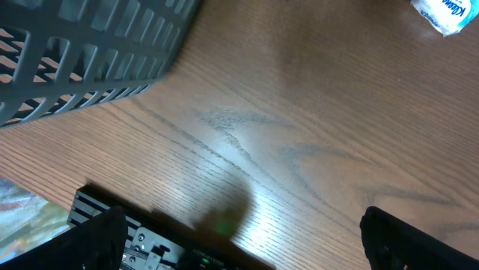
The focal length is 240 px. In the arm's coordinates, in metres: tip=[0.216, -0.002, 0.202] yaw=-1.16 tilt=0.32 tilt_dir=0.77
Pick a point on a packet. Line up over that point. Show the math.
Packet: pixel (450, 14)
Where the gripper would land: (260, 136)
Error right in the picture ≈ 0.182 m
Error up in the picture ≈ 0.128 m
Picture right, in the arm's axes = (cos(yaw), sin(yaw)) = (cos(-1.16), sin(-1.16)) = (0.399, -0.917)
Picture up, in the arm's axes = (-sin(yaw), cos(yaw)) = (0.917, 0.399)
Move = error right × picture right + error up × picture up = 0.182 × (0.399, -0.917) + 0.128 × (0.917, 0.399) = (0.190, -0.116) m
Target = tip + move = (0.216, -0.002) + (0.190, -0.116) = (0.406, -0.118) m
Length of the move = √(0.190² + (-0.116)²) = 0.223 m
Lined up already (within 0.02 m)? 0.223 ≥ 0.02, so no
